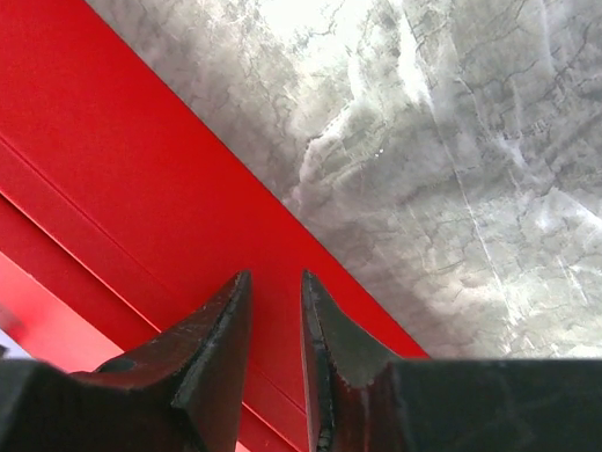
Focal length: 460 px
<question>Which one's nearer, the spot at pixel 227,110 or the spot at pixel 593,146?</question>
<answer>The spot at pixel 593,146.</answer>
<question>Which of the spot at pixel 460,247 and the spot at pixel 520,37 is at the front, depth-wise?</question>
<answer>Looks like the spot at pixel 520,37.</answer>
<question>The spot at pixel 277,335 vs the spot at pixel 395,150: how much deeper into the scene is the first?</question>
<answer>By about 2.1 cm.</answer>
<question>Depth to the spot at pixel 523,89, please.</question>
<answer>The camera is 10.4 cm from the spot at pixel 523,89.</answer>
